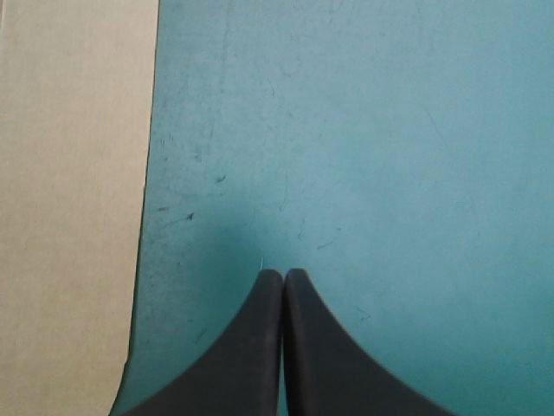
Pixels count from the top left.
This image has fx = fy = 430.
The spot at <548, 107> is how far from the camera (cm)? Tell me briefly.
Roughly 32.0 centimeters.
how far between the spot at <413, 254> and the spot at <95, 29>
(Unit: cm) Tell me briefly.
It's about 26.4 centimeters.
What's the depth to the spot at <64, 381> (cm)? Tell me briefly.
That's 26.1 centimeters.
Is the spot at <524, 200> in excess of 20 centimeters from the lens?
Yes
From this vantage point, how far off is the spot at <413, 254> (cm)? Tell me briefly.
Roughly 30.0 centimeters from the viewpoint.
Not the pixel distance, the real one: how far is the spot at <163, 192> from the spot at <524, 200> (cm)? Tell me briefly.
Somewhere around 25.6 centimeters.
